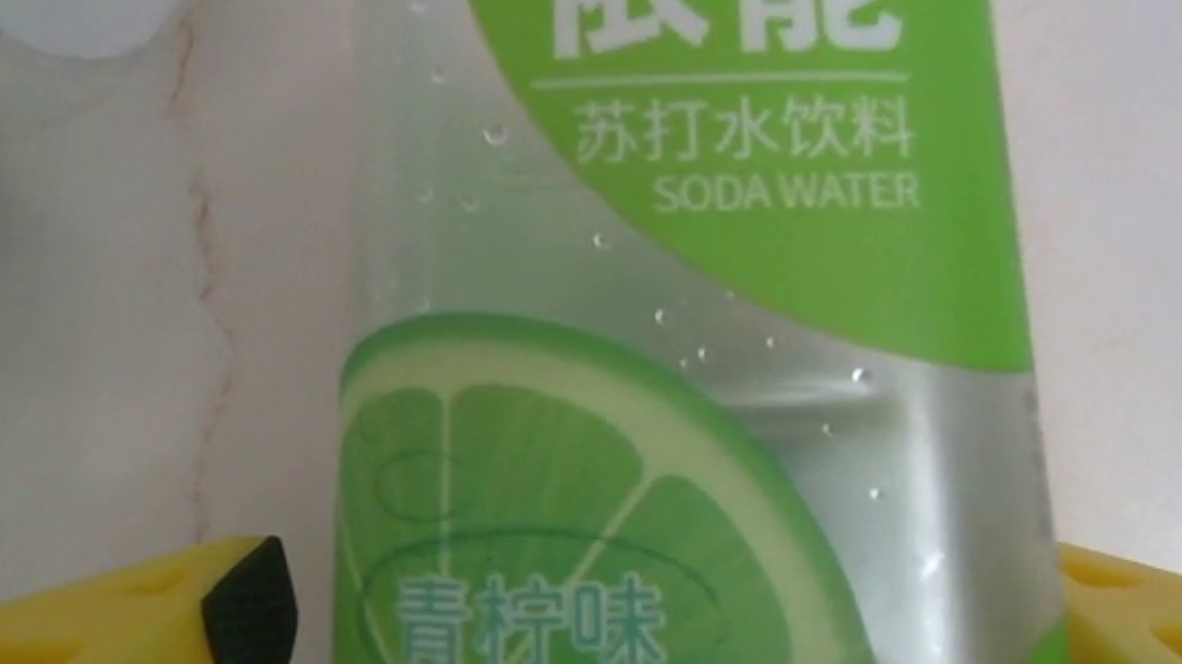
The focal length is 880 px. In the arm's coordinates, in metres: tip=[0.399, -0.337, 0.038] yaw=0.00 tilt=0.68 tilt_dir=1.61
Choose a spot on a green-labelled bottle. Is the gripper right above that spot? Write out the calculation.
Green-labelled bottle: pixel (694, 278)
Where the gripper would land: (622, 579)
Offset right in the image: about 0.007 m
Offset up in the image: about 0.025 m
Image right, in the arm's axes = (cos(yaw), sin(yaw)) = (cos(0.00), sin(0.00)) = (1.000, 0.000)
Image up, in the arm's axes = (-sin(yaw), cos(yaw)) = (0.000, 1.000)
Move = offset right * image right + offset up * image up = 0.007 * (1.000, 0.000) + 0.025 * (0.000, 1.000) = (0.007, 0.025) m
Goal = tip + move = (0.399, -0.337) + (0.007, 0.025) = (0.406, -0.312) m
Length of the move = sqrt(0.007^2 + 0.025^2) = 0.026 m
Lined up (within 0.02 m)? 0.026 >= 0.02, so no
